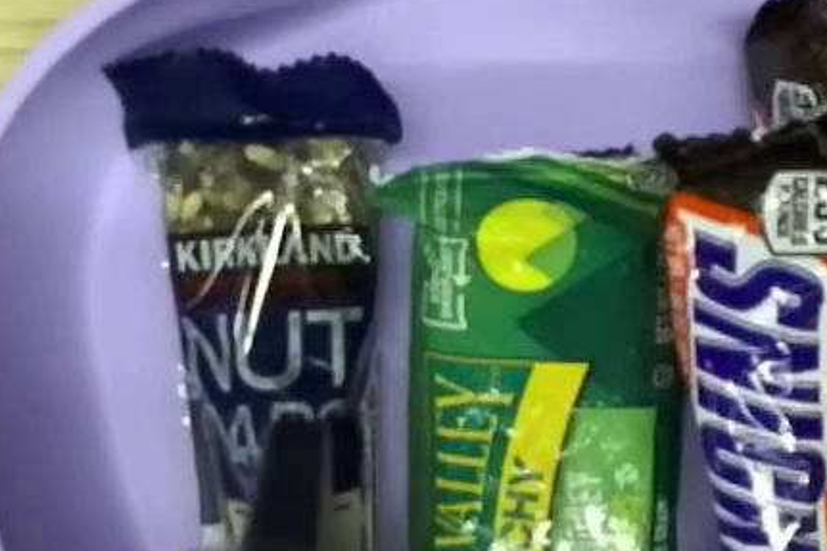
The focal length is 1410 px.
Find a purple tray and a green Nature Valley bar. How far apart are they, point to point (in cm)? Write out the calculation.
Purple tray: at (630, 16), depth ~ 21.6 cm
Green Nature Valley bar: at (524, 285), depth ~ 20.4 cm
Difference in the image plane ~ 4.5 cm
Depth difference = 21.6 - 20.4 = 1.2 cm
Distance = sqrt(difference in the image plane**2 + depth difference**2) = sqrt(4.5**2 + 1.2**2) = 4.7 cm
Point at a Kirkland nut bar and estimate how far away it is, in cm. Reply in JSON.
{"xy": [275, 325], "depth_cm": 21.3}
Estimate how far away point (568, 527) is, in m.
0.211
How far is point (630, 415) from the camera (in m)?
0.207
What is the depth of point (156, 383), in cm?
24.0
